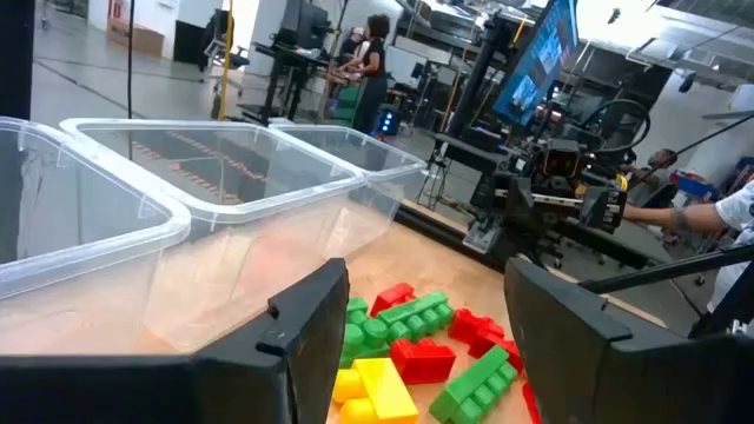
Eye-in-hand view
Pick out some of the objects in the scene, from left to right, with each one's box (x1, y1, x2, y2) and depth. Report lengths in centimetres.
1. clear plastic bin: [0, 118, 190, 355], 30.9 cm
2. clear plastic bin: [61, 120, 366, 351], 30.0 cm
3. cardboard box: [106, 18, 164, 58], 449.0 cm
4. clear plastic bin: [271, 124, 426, 256], 54.1 cm
5. yellow toy block: [333, 358, 418, 424], 32.8 cm
6. red toy block: [370, 283, 416, 318], 48.3 cm
7. green toy block: [377, 291, 454, 343], 43.4 cm
8. red toy block: [390, 338, 456, 384], 39.4 cm
9. green toy block: [430, 345, 517, 424], 36.8 cm
10. red toy block: [449, 309, 504, 345], 48.8 cm
11. red toy block: [469, 329, 504, 359], 46.7 cm
12. computer monitor: [494, 0, 578, 126], 123.8 cm

